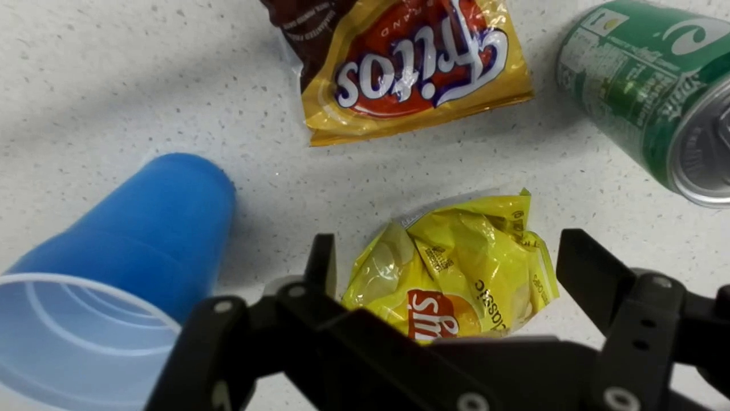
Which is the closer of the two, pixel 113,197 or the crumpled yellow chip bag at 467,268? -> Pixel 113,197
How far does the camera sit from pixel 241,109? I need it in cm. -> About 23.2 cm
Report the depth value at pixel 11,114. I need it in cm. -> About 23.0 cm
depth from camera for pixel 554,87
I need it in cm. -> About 23.1 cm
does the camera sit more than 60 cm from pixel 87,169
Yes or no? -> No
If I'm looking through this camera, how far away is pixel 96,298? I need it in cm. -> About 21.3 cm
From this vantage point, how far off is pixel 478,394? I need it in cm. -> About 7.0 cm
